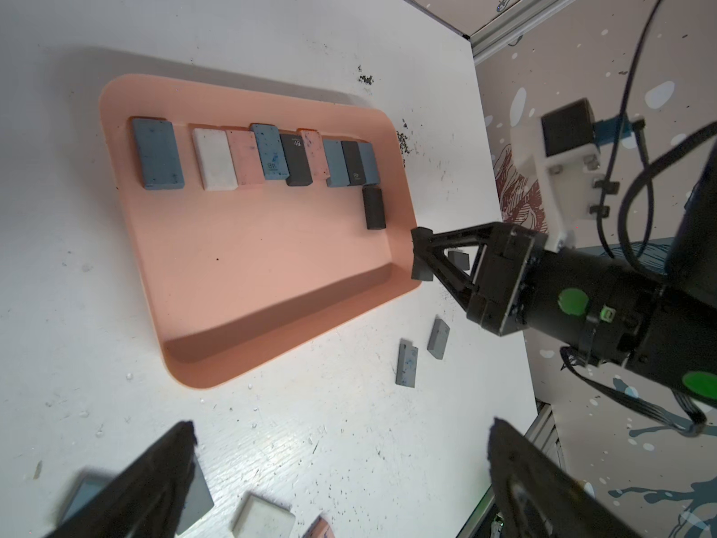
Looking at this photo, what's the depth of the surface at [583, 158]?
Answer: The range from the camera to the surface at [583, 158] is 0.202m.
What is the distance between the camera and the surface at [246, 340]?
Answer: The depth at the surface at [246, 340] is 0.241m.
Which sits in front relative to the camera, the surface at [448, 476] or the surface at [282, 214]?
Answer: Of the surface at [448, 476] and the surface at [282, 214], the camera is closer to the surface at [282, 214].
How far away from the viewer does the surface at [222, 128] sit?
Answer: The surface at [222, 128] lies at roughly 0.243m from the camera.
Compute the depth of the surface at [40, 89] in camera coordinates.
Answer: The picture puts the surface at [40, 89] at a depth of 0.169m.
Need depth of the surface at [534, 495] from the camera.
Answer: Measured from the camera, the surface at [534, 495] is 0.078m away.
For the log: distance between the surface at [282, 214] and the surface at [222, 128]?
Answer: The surface at [282, 214] and the surface at [222, 128] are 0.082m apart.
